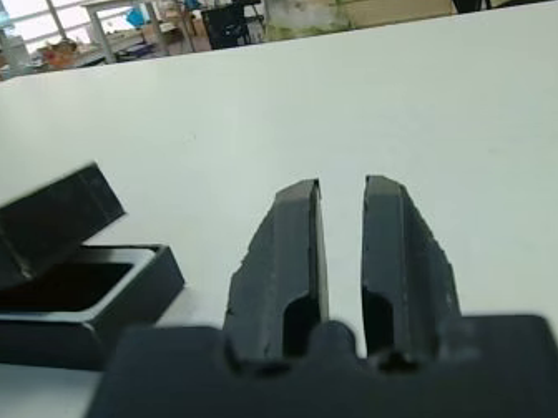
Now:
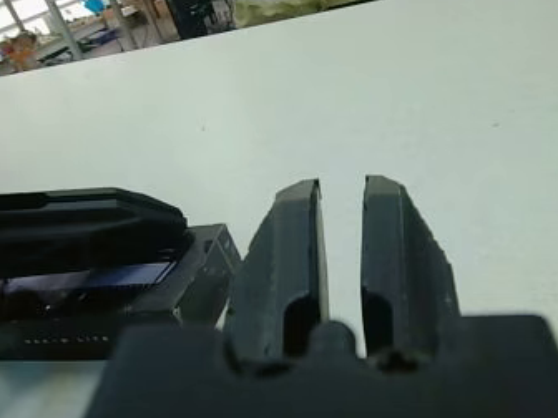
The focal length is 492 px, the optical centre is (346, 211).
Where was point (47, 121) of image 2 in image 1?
[62, 118]
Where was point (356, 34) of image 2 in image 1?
[375, 53]
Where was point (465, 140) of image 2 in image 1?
[470, 158]
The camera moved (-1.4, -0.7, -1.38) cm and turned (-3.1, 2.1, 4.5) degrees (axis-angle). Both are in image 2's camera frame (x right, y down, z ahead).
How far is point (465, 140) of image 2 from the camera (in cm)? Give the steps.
In image 1: (470, 158)
Lens distortion: small
With the camera's turn undone = (470, 158) rotated by (3.1, -2.1, -4.5) degrees = (446, 123)
Shift in x = 446 - 465 = -19 px
Pixels from centre = 446 - 346 = 100 px
Depth = (focal length * move right - pixels from centre * move ahead) / shift = (492 * (-1.4) - 100 * (-1.38)) / (-19) = (-688.8 - (-138)) / (-19) = -550.8 / (-19) = 29.0 cm
